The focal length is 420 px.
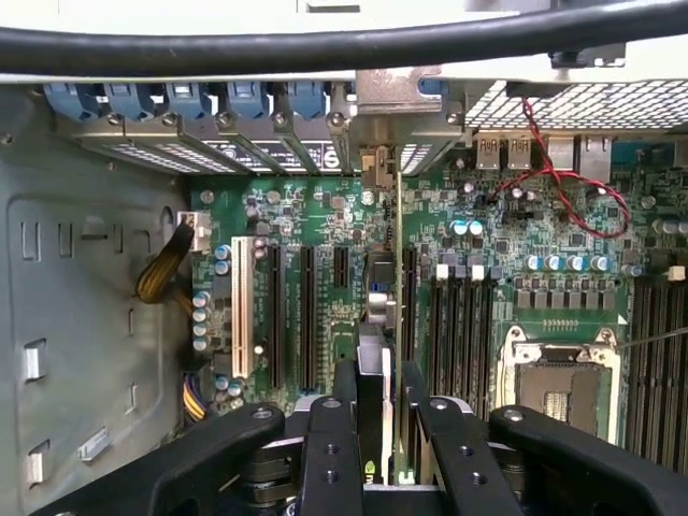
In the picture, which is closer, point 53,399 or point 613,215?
point 53,399

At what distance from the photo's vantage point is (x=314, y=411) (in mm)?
107

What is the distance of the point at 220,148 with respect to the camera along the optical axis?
0.600ft

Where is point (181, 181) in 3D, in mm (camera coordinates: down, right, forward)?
(-51, -101, 264)

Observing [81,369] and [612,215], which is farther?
[612,215]

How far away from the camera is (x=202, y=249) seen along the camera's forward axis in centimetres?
25.5

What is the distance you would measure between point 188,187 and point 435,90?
199mm

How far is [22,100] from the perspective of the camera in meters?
0.139

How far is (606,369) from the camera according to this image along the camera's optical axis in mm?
262

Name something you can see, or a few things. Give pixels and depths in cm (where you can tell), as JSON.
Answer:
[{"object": "gpu", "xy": [398, 270]}, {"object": "processor socket", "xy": [564, 376], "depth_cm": 26.1}]

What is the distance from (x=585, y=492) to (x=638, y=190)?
232mm

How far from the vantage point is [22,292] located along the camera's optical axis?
5.65 inches

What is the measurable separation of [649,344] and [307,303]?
0.694 feet

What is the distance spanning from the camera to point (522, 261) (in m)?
0.259

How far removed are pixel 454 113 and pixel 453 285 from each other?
12.8 centimetres

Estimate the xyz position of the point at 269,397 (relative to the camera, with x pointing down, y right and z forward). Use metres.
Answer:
(0.086, -0.047, 0.270)

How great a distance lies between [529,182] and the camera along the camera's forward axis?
25.4 centimetres

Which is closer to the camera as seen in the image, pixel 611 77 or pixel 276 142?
pixel 611 77
